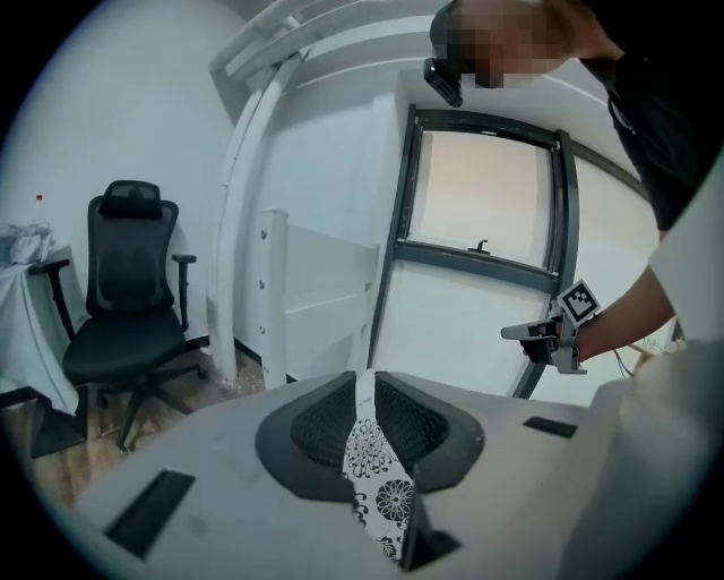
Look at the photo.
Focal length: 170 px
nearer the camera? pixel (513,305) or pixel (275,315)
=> pixel (275,315)
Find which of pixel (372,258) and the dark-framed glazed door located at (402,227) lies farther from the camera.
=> dark-framed glazed door located at (402,227)
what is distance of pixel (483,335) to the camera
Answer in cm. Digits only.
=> 74.8
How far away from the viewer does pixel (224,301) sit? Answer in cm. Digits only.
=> 68.9
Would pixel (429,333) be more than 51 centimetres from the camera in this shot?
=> yes
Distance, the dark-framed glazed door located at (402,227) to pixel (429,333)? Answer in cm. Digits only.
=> 56.7
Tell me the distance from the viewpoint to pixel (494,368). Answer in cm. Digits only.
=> 73.3
